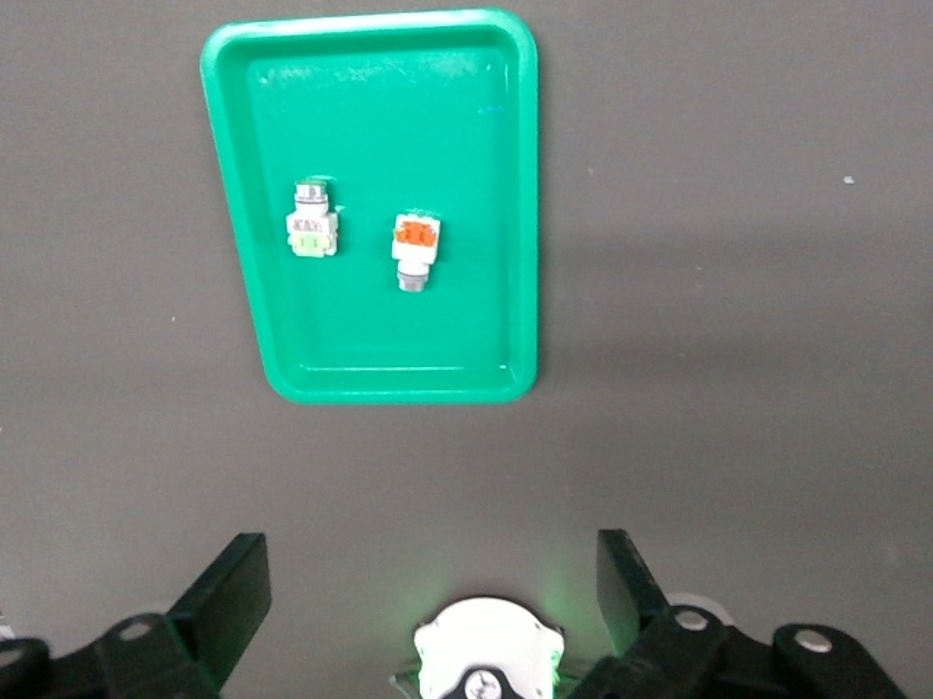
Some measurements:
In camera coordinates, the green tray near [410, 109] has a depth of 47.3 centimetres.
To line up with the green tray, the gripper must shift left.
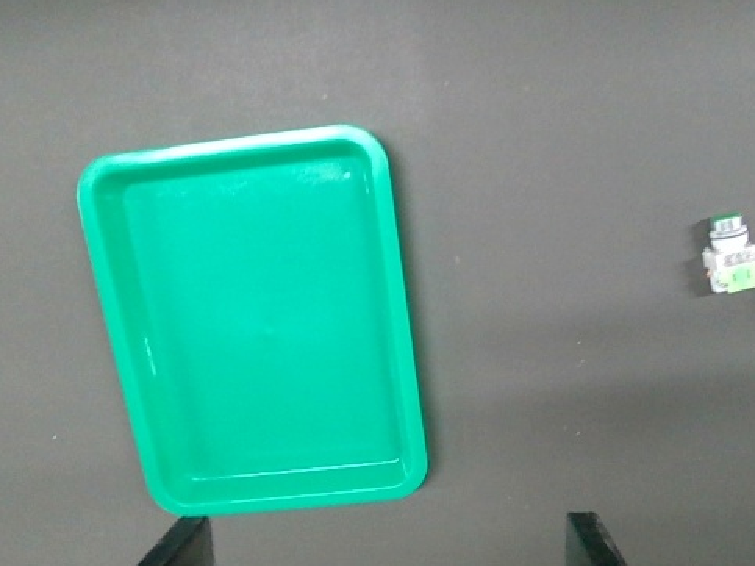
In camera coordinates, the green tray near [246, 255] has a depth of 54.2 centimetres.
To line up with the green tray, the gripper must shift left.
